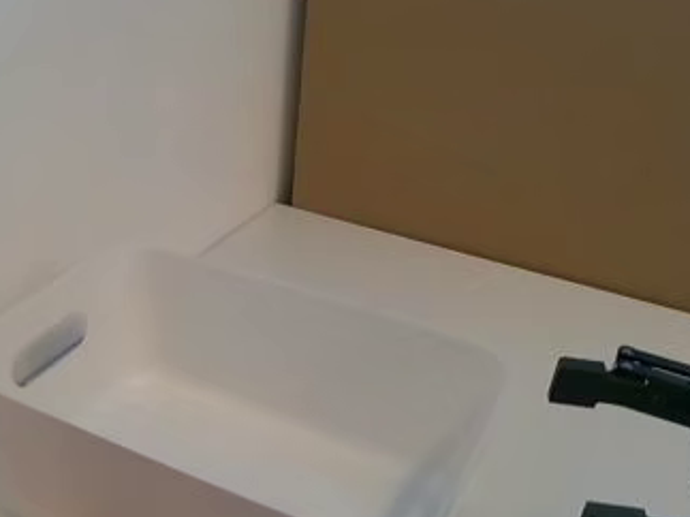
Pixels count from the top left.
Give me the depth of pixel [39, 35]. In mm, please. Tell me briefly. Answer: Looks like 560 millimeters.
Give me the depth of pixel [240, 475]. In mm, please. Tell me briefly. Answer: Looks like 574 millimeters.
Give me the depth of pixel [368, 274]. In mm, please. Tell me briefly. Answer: Looks like 849 millimeters.
